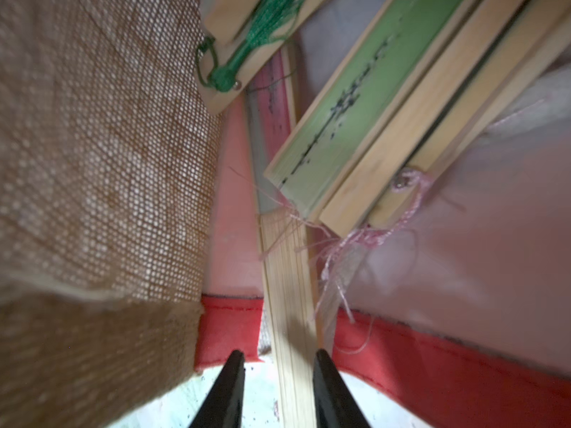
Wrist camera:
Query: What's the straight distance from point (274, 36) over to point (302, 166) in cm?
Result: Around 5.5 centimeters.
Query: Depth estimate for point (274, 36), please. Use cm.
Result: Around 10.7 centimeters.
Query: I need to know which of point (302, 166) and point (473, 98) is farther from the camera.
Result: Point (302, 166).
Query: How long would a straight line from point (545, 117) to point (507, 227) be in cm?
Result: Around 3.7 centimeters.
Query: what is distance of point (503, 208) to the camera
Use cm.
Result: Around 9.5 centimeters.
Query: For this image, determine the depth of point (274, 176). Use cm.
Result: Around 10.5 centimeters.
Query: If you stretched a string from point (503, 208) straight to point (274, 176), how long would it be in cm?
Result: Around 9.0 centimeters.
